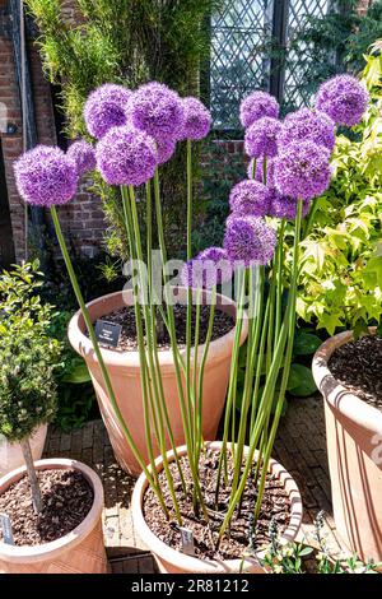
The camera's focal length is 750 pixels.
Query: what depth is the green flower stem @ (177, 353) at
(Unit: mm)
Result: 1723
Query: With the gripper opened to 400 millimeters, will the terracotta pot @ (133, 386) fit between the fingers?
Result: No
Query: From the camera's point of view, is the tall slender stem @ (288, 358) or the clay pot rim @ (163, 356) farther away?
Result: clay pot rim
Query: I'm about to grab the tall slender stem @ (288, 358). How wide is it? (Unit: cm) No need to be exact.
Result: 1
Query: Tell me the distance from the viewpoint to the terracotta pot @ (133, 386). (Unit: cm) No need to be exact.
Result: 219
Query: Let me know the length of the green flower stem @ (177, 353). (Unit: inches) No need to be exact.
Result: 32
